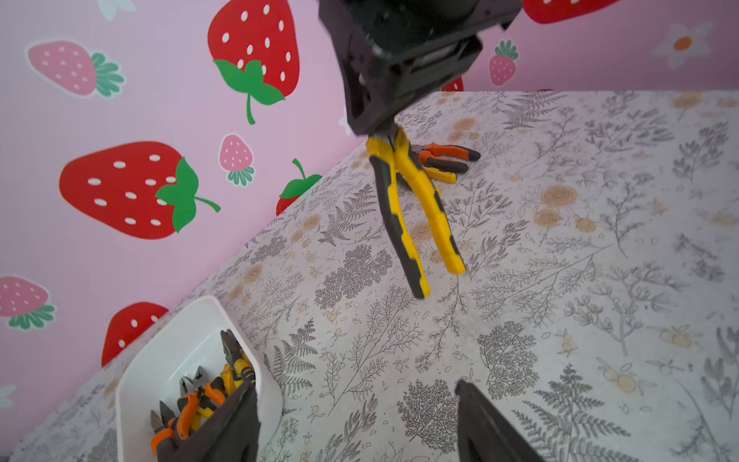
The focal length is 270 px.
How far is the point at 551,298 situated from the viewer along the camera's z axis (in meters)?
0.274

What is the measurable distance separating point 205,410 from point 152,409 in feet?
0.361

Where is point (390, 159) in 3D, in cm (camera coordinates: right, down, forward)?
(1.3, -4.4, 17.9)

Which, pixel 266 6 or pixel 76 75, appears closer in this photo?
pixel 76 75

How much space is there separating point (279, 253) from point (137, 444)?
306 millimetres

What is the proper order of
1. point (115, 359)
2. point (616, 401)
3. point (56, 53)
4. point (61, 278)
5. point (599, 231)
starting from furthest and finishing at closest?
1. point (115, 359)
2. point (61, 278)
3. point (56, 53)
4. point (599, 231)
5. point (616, 401)

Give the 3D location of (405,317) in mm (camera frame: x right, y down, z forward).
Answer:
(43, 98, 327)

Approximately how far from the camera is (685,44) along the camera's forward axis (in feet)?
1.363

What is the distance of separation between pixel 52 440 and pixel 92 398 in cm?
7.4

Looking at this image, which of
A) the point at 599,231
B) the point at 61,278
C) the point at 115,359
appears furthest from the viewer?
the point at 115,359

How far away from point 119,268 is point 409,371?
1.771ft

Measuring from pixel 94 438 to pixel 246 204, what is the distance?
1.418ft

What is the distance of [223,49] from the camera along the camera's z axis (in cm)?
49.0

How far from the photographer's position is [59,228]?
0.423 m

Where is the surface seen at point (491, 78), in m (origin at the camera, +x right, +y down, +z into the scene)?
(0.279, -0.327, 0.636)

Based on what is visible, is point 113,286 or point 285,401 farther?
point 113,286

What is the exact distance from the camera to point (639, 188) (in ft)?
1.021

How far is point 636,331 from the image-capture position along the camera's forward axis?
231 mm

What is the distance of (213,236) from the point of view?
55.9 cm

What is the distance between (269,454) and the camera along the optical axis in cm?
28.6

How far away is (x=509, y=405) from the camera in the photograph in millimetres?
232

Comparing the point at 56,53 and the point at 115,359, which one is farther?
the point at 115,359

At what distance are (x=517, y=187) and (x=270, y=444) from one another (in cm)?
43.2
